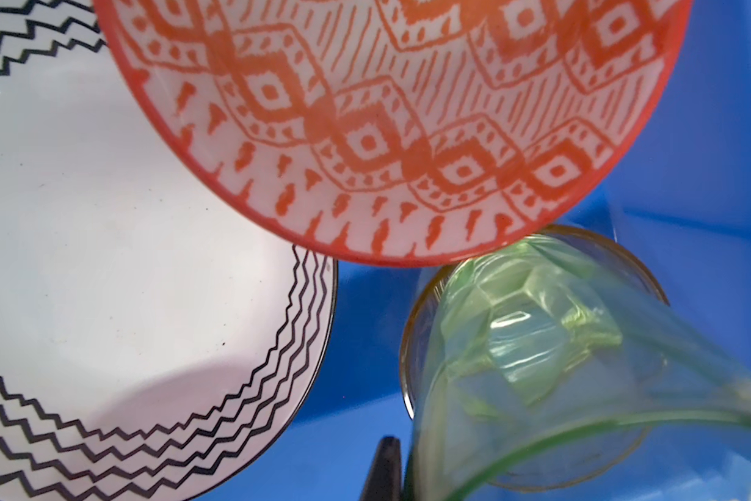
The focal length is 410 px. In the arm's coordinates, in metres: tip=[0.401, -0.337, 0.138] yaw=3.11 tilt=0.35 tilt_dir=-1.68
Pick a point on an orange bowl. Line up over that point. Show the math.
Orange bowl: pixel (381, 29)
Spot straight below the gripper: (407, 461)
Error right in the picture ~ -0.006 m
Error up in the picture ~ 0.102 m
Picture right, in the arm's axes = (cos(yaw), sin(yaw)) = (cos(3.11), sin(3.11)) = (-1.000, 0.032)
Picture up, in the arm's axes = (-sin(yaw), cos(yaw)) = (-0.032, -1.000)
Move = error right * picture right + error up * picture up = -0.006 * (-1.000, 0.032) + 0.102 * (-0.032, -1.000) = (0.003, -0.102) m
Target = tip + move = (0.401, -0.337) + (0.003, -0.102) = (0.404, -0.439) m
Length of the move = sqrt(0.003**2 + (-0.102)**2) = 0.102 m
Lined up before moving (within 0.02 m)? 0.102 >= 0.02, so no
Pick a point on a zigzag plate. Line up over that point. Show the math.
Zigzag plate: pixel (84, 252)
Spot straight below the gripper: (407, 461)
Error right in the picture ~ -0.148 m
Error up in the picture ~ 0.027 m
Picture right, in the arm's axes = (cos(yaw), sin(yaw)) = (cos(3.11), sin(3.11)) = (-1.000, 0.032)
Picture up, in the arm's axes = (-sin(yaw), cos(yaw)) = (-0.032, -1.000)
Move = error right * picture right + error up * picture up = -0.148 * (-1.000, 0.032) + 0.027 * (-0.032, -1.000) = (0.147, -0.032) m
Target = tip + move = (0.401, -0.337) + (0.147, -0.032) = (0.548, -0.369) m
Length of the move = sqrt(0.147**2 + (-0.032)**2) = 0.150 m
Lined up before moving (within 0.02 m)? 0.150 >= 0.02, so no
